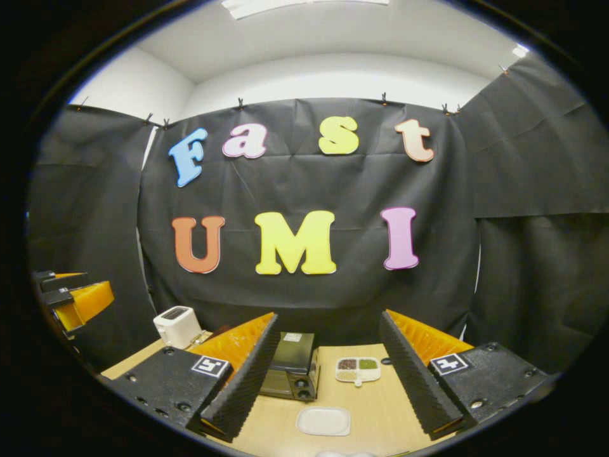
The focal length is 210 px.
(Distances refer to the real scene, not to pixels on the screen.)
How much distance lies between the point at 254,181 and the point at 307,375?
887 mm

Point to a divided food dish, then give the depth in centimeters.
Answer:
[357,370], 54.0 centimeters

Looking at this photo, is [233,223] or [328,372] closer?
[328,372]

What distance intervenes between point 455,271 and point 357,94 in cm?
123.1

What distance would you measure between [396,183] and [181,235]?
110.6cm

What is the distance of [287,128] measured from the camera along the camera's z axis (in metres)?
0.94

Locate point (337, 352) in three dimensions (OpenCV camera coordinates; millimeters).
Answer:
(120, 587, 690)

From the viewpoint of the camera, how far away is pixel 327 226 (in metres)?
0.89

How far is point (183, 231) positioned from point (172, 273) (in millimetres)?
269

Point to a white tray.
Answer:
[323, 421]

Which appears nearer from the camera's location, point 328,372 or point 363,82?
point 328,372

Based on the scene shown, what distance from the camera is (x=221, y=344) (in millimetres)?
96

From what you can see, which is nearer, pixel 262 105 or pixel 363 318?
pixel 363 318

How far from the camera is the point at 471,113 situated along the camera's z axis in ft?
2.06

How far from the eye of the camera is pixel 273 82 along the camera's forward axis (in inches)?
38.24

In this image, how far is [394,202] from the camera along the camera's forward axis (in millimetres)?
850

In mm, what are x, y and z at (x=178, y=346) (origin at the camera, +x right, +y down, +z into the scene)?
(-611, 607, 639)

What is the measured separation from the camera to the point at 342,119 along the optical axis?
0.91 metres

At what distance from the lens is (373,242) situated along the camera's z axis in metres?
0.84
